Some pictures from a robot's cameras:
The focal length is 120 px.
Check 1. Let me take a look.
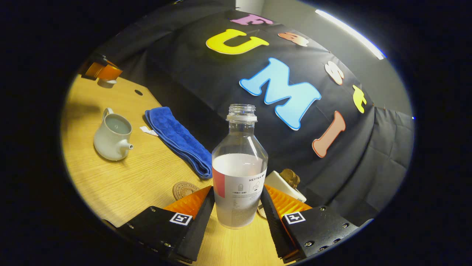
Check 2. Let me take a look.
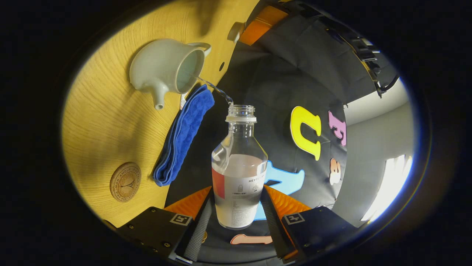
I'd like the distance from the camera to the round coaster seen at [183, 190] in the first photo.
Estimated at 18.8 cm.
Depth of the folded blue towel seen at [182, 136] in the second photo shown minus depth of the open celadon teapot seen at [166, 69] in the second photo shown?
Close to 21.4 cm.
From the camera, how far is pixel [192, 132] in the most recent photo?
Estimated at 34.1 cm.
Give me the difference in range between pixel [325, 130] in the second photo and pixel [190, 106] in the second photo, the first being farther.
Roughly 40.6 cm.
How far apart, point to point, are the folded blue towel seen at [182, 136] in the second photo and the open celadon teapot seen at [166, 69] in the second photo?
Somewhere around 23.7 cm.
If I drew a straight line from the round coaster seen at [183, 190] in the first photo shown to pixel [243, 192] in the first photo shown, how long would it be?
Straight line: 15.9 cm.
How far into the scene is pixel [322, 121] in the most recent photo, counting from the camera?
Approximately 66.5 cm.
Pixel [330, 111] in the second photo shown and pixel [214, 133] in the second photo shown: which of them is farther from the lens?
I think pixel [330, 111] in the second photo shown.
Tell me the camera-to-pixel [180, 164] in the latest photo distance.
I'd estimate 29.9 cm.
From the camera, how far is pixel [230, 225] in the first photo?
Close to 10.4 cm.
